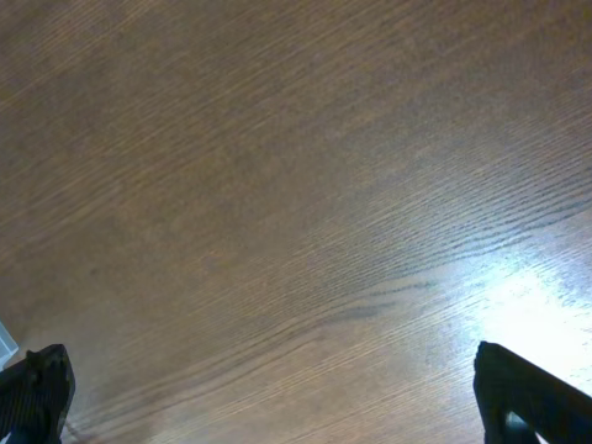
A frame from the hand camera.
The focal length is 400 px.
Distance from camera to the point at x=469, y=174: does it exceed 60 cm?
no
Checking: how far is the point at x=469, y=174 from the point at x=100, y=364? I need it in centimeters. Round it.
33
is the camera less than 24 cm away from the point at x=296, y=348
no
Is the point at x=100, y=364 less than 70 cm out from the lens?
yes
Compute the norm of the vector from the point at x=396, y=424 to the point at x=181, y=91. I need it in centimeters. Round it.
31
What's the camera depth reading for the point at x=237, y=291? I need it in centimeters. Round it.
31
